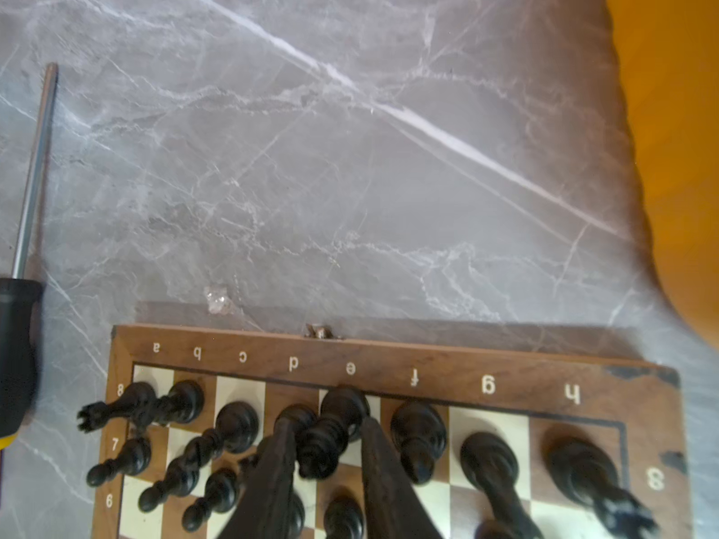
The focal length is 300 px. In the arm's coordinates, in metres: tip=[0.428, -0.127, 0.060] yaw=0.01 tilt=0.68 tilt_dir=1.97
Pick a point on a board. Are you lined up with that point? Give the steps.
Board: pixel (374, 360)
Going straight down, the gripper lands at: (329, 434)
Error right in the image: about 0.011 m
Error up in the image: about 0.019 m
Image right, in the arm's axes = (cos(yaw), sin(yaw)) = (cos(0.01), sin(0.01)) = (1.000, 0.010)
Image up, in the arm's axes = (-sin(yaw), cos(yaw)) = (-0.010, 1.000)
Move = error right * image right + error up * image up = 0.011 * (1.000, 0.010) + 0.019 * (-0.010, 1.000) = (0.011, 0.019) m
Goal = tip + move = (0.428, -0.127) + (0.011, 0.019) = (0.439, -0.108) m
Distance to move = sqrt(0.011^2 + 0.019^2) = 0.022 m
Lined up (within 0.02 m)? 0.022 >= 0.02, so no
